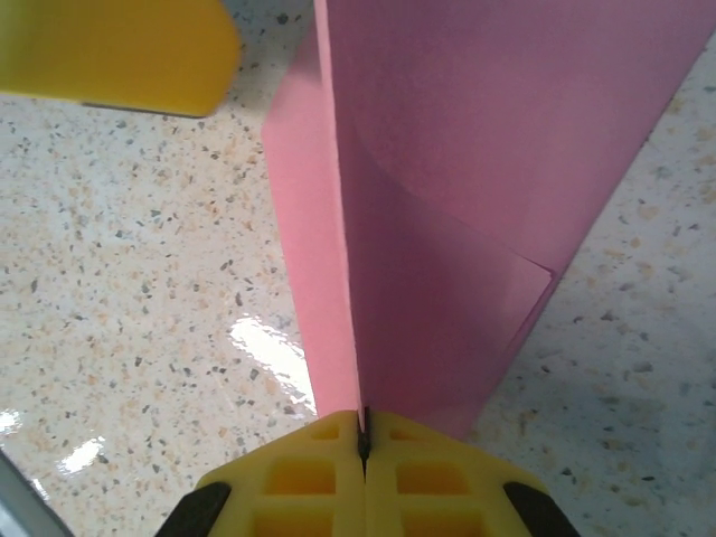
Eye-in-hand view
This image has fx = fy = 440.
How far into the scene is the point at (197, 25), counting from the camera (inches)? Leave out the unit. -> 2.6
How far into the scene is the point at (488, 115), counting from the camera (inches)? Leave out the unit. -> 4.3
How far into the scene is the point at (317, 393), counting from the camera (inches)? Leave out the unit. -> 4.8
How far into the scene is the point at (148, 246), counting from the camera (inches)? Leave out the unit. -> 5.9
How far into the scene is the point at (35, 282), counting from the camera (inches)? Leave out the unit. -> 6.7
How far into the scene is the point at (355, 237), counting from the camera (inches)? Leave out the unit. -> 4.7
